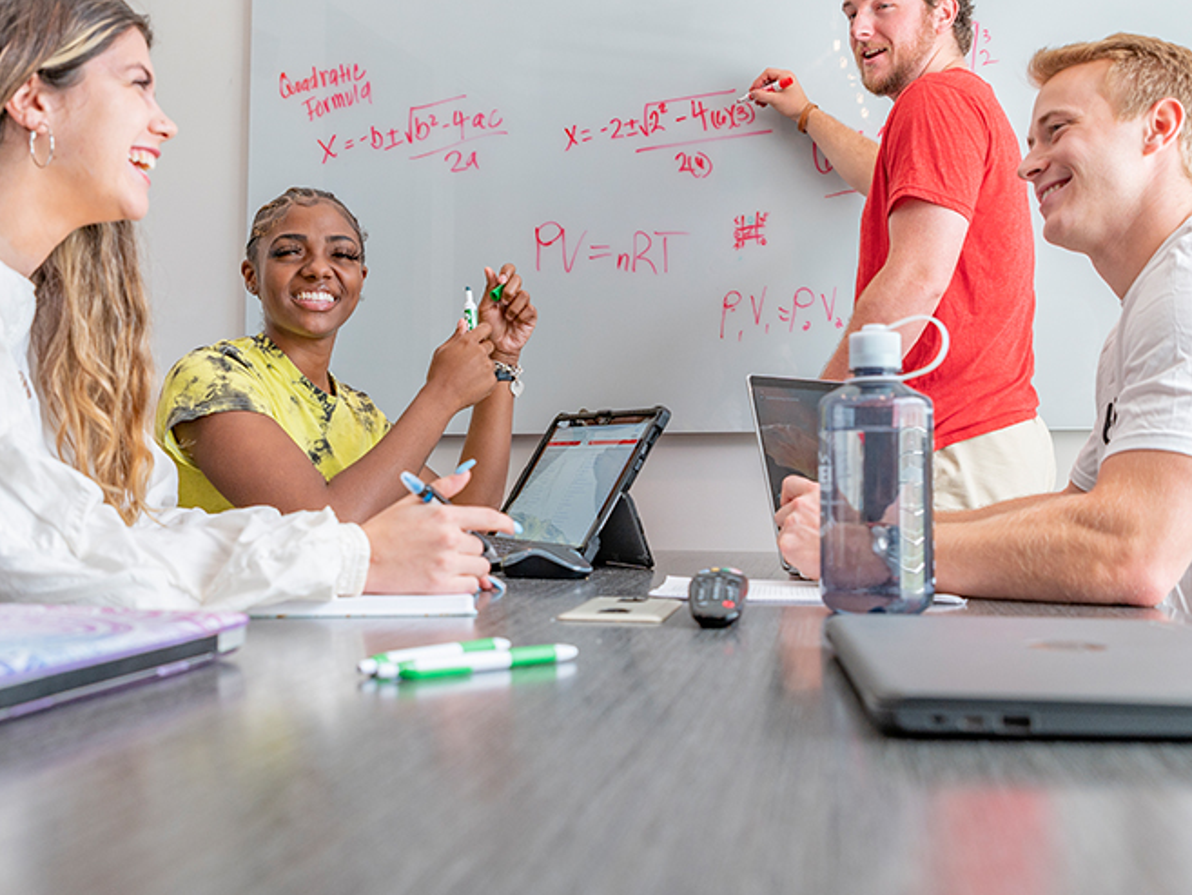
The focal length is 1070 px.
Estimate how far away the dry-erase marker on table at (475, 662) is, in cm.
61.5
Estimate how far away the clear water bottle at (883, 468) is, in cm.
84.0
